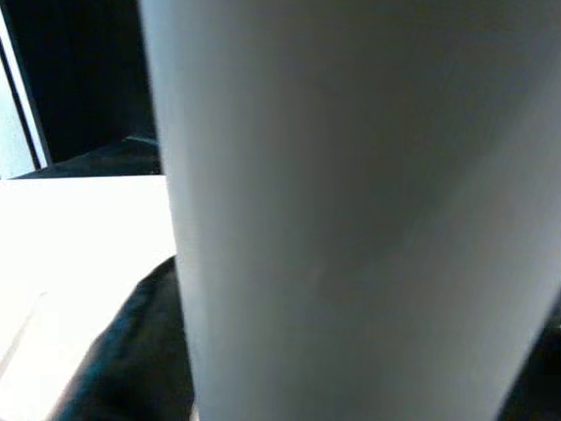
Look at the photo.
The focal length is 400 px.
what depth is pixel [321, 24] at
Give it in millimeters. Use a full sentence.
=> Looking through the camera, pixel [321, 24] is about 38 millimeters away.
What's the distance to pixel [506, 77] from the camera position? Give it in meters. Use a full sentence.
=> Pixel [506, 77] has a depth from the camera of 0.042 meters.
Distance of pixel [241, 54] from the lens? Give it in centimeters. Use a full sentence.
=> From the lens, pixel [241, 54] is about 4.0 centimeters away.
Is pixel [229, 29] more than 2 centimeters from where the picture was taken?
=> yes
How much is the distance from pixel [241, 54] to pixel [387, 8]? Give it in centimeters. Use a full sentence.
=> The distance from pixel [241, 54] to pixel [387, 8] is 1.5 centimeters.
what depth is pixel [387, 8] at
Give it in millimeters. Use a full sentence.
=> Pixel [387, 8] appears at a camera distance of 37 millimeters.
